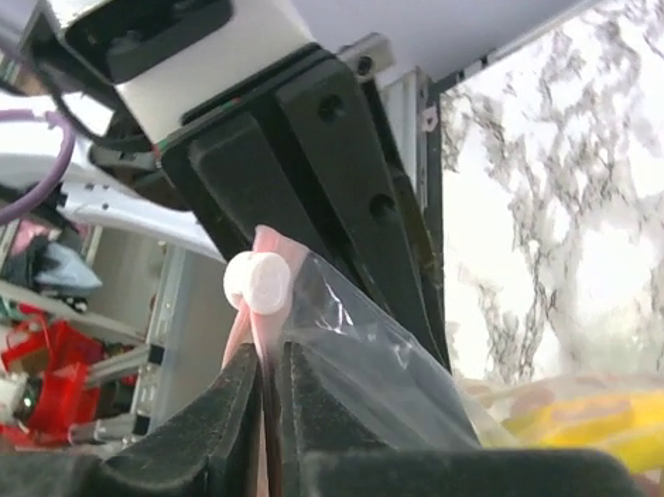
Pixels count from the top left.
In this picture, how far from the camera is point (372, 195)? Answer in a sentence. The distance from the camera to point (372, 195) comes out to 16.5 cm.
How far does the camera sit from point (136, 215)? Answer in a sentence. Point (136, 215) is at a depth of 47.4 cm.
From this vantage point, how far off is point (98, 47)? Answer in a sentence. Point (98, 47) has a depth from the camera of 13.4 cm.
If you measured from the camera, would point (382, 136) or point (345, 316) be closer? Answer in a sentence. Comparing point (382, 136) and point (345, 316), the smaller distance from the camera belongs to point (345, 316).
